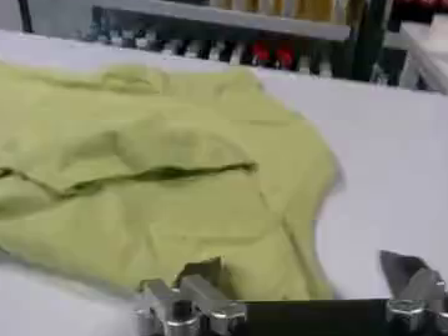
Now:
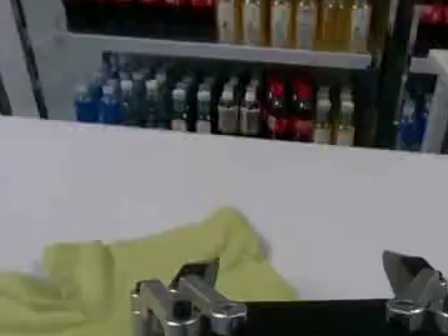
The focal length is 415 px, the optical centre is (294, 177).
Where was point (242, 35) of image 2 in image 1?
[231, 0]
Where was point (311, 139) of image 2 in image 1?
hidden
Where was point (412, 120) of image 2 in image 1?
hidden
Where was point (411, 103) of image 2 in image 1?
[384, 76]
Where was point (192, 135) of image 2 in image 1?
[186, 57]
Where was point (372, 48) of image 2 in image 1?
[351, 22]
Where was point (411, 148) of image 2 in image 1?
hidden
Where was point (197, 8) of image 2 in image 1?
out of view
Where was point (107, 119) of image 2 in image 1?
hidden
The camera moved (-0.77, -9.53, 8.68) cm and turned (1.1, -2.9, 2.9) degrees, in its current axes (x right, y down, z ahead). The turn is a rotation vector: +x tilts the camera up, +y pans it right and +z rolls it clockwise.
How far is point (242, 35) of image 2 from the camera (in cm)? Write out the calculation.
Match in image 1: (231, 0)
Lens distortion: small
Corrected for the turn = (231, 0) rotated by (-1.1, 2.9, -2.9) degrees = (244, 13)
Disparity in y = 13 − 35 = -22 px
Pixels from centre = 13 − 177 = -164 px
Depth = (focal length × move down − pixels from centre × move ahead) ÷ disparity = (415 × (-9.53) − (-164) × 8.68) ÷ (-22) = (-3954.95 − (-1423.52)) ÷ (-22) = -2531.43 ÷ (-22) = 115.1 cm
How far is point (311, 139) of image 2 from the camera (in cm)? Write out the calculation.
Match in image 1: hidden, so can't triangulate
Depth by eye ≈ 125.9 cm
